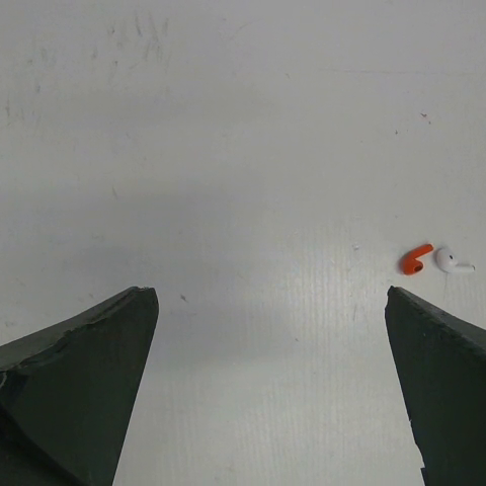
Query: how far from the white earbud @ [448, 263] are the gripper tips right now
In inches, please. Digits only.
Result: 8.4
